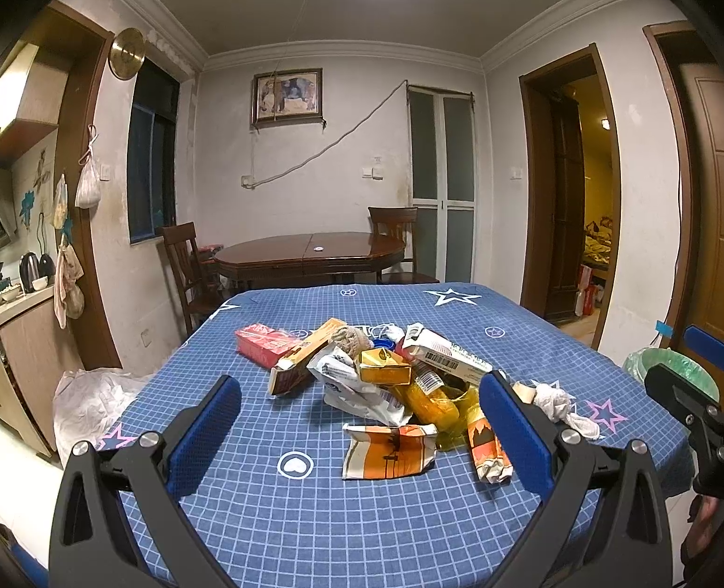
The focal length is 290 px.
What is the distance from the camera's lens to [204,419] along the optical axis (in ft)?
0.250

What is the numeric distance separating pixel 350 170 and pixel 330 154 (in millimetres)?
213

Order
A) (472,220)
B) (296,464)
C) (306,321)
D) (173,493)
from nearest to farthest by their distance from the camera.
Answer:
(173,493)
(296,464)
(306,321)
(472,220)

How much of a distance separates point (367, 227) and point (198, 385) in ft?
7.019

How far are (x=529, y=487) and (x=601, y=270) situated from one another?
3435 mm

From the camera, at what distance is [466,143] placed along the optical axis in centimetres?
230.1

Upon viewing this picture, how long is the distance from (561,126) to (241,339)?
2.829 m

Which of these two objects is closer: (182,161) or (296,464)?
(296,464)

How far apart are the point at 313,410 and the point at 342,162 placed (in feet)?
7.318

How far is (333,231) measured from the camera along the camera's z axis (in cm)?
233.6

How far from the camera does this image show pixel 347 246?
152.9 centimetres

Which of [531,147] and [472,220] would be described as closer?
[531,147]

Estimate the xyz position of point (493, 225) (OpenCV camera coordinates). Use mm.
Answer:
(1241, -647, 2474)

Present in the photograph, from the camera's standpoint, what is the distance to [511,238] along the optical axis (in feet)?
7.228

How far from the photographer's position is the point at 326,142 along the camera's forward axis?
6.963 ft

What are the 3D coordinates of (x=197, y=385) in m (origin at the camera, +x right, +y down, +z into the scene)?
(-0.247, 0.136, 0.367)

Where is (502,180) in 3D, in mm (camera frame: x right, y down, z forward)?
(1252, -1021, 2224)

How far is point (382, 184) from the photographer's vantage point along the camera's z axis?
7.502ft

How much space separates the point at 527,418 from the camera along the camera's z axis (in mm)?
74

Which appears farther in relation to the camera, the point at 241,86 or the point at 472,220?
the point at 472,220

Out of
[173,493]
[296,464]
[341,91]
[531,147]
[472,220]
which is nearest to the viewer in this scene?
[173,493]

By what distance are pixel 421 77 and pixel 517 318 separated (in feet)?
8.212

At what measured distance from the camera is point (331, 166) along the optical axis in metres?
2.188
